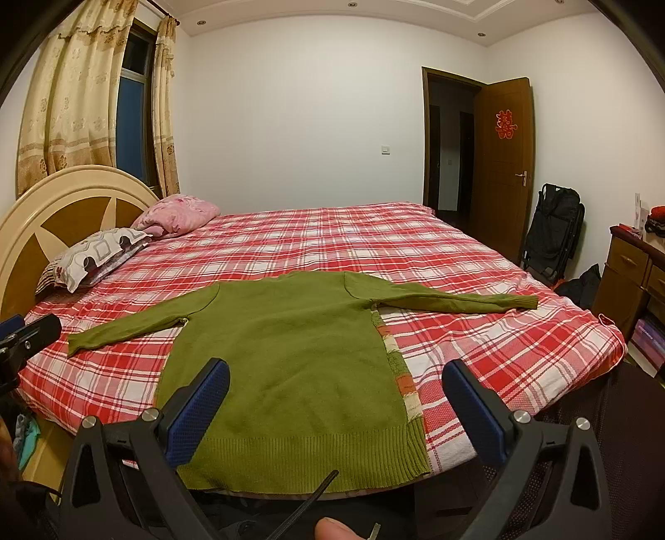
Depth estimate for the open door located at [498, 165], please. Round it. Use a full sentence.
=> The camera sees the open door located at [498, 165] at a depth of 2.1 m.
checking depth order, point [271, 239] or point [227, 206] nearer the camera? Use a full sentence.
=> Of point [271, 239] and point [227, 206], the shallower in depth is point [271, 239].
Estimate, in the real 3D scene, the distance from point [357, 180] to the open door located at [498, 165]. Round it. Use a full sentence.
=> The distance of point [357, 180] from the open door located at [498, 165] is about 1.6 m.
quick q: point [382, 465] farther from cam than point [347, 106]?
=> No.
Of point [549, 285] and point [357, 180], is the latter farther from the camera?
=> Yes.
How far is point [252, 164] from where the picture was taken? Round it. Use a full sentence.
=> From the viewpoint of this photo, point [252, 164] is 2.1 m away.
